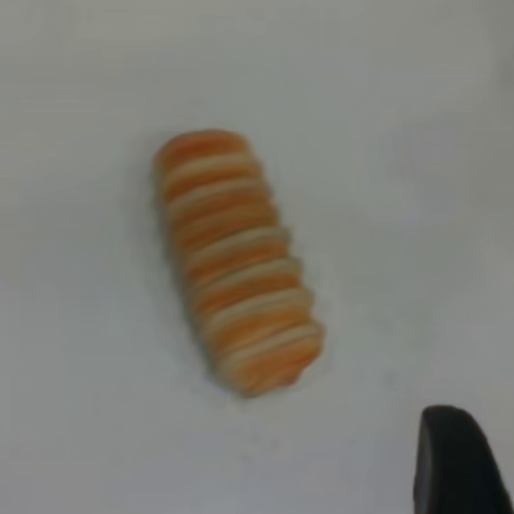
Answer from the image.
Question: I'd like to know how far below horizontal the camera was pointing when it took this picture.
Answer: 66°

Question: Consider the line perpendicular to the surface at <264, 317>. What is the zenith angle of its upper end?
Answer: 7°

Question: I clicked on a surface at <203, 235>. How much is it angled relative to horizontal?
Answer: 26°

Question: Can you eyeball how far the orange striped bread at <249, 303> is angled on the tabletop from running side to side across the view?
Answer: 71°

